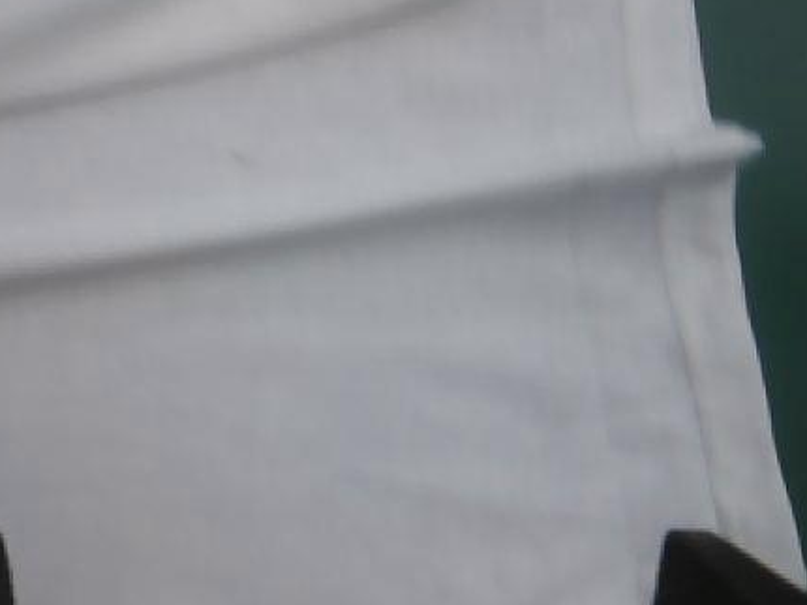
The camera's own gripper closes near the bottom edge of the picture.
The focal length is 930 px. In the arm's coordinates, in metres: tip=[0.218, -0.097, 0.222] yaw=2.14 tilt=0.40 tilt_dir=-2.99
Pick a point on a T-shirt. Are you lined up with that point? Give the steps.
T-shirt: pixel (303, 418)
Where the gripper would land: (252, 463)
Gap right in the picture ~ 0.015 m
Gap up in the picture ~ 0.012 m
Picture right, in the arm's axes = (cos(yaw), sin(yaw)) = (cos(2.14), sin(2.14)) = (-0.539, 0.842)
Picture up, in the arm's axes = (-sin(yaw), cos(yaw)) = (-0.842, -0.539)
Move = gap right * picture right + gap up * picture up = 0.015 * (-0.539, 0.842) + 0.012 * (-0.842, -0.539) = (-0.018, 0.006) m
Goal = tip + move = (0.218, -0.097) + (-0.018, 0.006) = (0.200, -0.091) m
Length of the move = sqrt((-0.018)**2 + 0.006**2) = 0.019 m
Lined up (within 0.02 m)? 0.019 < 0.02, so yes
